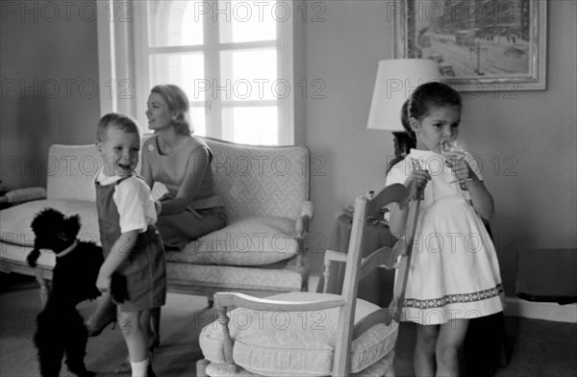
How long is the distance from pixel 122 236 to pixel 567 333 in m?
2.51

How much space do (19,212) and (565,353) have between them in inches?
128

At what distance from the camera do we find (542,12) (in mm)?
3654

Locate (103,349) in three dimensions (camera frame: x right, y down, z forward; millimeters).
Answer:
(-969, 843, 3418)

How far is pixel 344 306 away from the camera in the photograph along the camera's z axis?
1.84 meters

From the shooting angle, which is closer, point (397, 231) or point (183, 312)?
point (397, 231)

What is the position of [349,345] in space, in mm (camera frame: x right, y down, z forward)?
(176, 453, 1883)

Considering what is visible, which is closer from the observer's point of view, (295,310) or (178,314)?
(295,310)

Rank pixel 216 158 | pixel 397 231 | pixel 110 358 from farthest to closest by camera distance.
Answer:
pixel 216 158 > pixel 110 358 > pixel 397 231

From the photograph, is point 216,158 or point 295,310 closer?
point 295,310

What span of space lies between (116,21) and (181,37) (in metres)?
0.49

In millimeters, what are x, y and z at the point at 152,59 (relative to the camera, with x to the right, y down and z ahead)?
(-999, -950, 4797)

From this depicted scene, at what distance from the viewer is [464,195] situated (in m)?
2.47

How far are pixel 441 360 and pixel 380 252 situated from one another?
662 mm

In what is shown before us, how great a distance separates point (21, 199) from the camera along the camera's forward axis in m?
4.50

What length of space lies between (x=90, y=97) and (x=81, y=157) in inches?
25.5

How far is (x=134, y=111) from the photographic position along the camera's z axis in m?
4.84

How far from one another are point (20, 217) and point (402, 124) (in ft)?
7.81

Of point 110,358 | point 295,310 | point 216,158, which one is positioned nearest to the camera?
point 295,310

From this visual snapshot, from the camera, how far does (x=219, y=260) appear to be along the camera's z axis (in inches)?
134

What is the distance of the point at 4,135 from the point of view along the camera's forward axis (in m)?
5.24

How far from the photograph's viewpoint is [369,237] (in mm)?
2795

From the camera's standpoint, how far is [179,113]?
3604 mm
